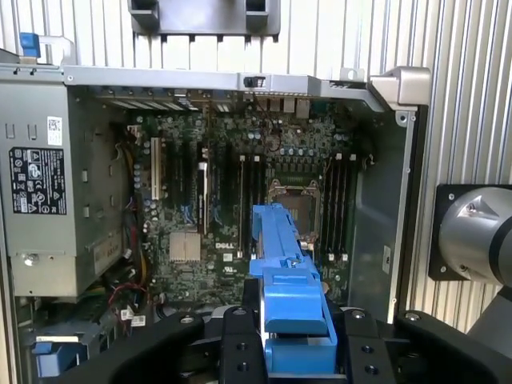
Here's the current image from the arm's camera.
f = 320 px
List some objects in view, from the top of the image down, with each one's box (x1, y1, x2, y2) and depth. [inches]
- black plastic part: [179, 141, 194, 206], 17.8 in
- black plastic part: [196, 142, 210, 234], 15.2 in
- black plastic part: [241, 155, 254, 260], 18.1 in
- black plastic part: [428, 184, 512, 281], 19.5 in
- black plastic part: [218, 306, 268, 384], 3.4 in
- black plastic part: [338, 310, 397, 384], 3.4 in
- black plastic part: [394, 311, 512, 384], 3.7 in
- black plastic part: [49, 313, 204, 384], 3.5 in

